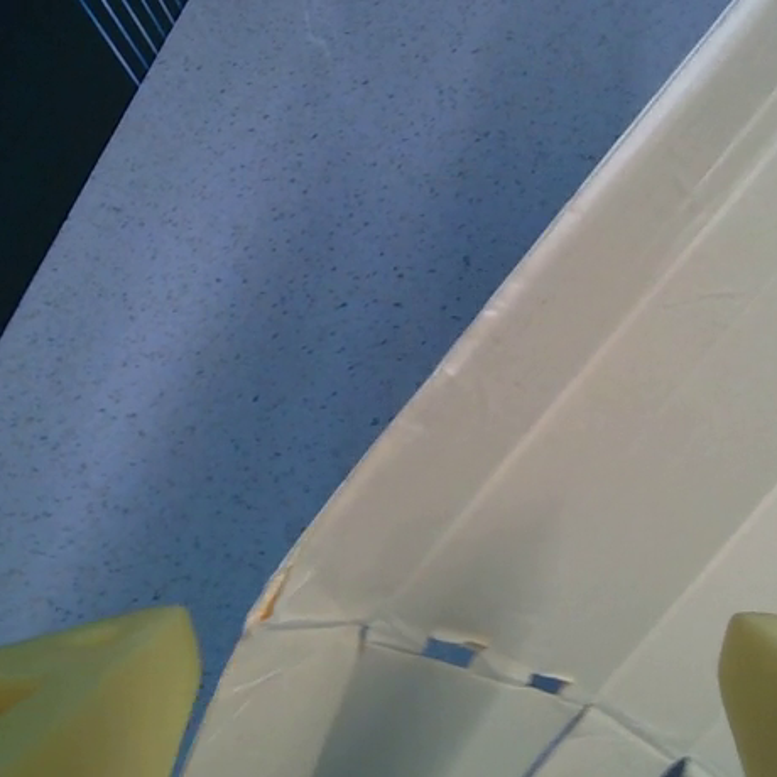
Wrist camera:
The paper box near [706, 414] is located 98 mm from the end effector's fingertips.
